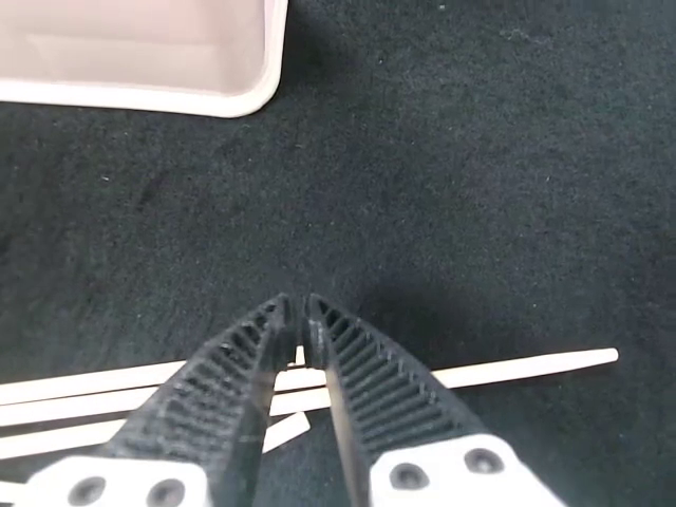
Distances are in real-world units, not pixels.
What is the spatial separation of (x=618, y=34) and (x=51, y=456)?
0.246 m

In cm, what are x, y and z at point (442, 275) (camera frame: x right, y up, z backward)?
(3.7, -1.0, -16.0)

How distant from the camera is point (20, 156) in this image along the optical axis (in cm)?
16.8

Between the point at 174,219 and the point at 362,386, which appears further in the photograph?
the point at 174,219

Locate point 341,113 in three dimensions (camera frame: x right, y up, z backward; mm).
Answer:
(4, 48, -174)

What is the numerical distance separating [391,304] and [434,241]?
0.087 feet

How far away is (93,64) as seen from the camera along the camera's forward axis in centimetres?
15.1

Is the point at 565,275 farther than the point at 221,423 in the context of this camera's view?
Yes

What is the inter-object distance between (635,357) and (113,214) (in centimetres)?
17.8

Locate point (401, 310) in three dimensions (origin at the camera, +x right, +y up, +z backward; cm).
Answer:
(2.3, -2.1, -15.7)

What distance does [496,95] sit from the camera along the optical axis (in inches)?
6.97

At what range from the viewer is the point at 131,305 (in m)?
0.156

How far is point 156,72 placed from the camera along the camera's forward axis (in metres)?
0.154

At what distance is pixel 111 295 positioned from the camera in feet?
0.516

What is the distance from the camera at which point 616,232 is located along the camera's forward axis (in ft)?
0.541

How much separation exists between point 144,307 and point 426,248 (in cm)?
9.5

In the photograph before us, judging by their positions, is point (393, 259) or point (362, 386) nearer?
point (362, 386)

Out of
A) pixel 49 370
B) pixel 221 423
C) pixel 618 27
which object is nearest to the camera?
pixel 221 423

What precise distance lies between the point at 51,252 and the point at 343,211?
0.099 m

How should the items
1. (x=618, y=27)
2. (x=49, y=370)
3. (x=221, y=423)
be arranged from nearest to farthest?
1. (x=221, y=423)
2. (x=49, y=370)
3. (x=618, y=27)

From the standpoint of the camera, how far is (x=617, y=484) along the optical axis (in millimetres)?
146

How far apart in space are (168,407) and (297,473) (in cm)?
6.9

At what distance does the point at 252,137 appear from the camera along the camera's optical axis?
0.171 m
